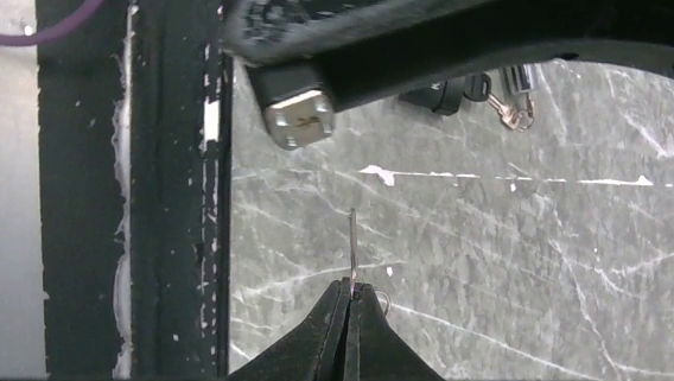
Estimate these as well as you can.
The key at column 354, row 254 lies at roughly 431mm from the camera.
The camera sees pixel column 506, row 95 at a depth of 465mm.
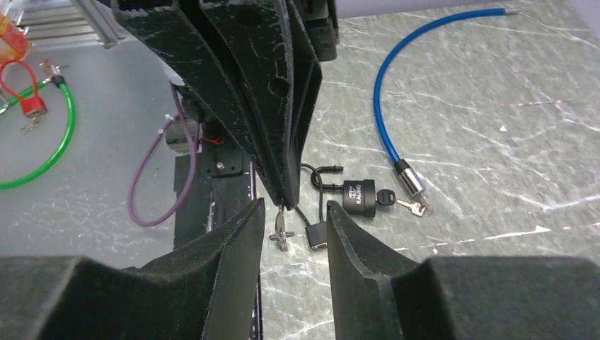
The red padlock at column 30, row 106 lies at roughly 570mm from the camera.
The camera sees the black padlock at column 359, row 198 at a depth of 454mm.
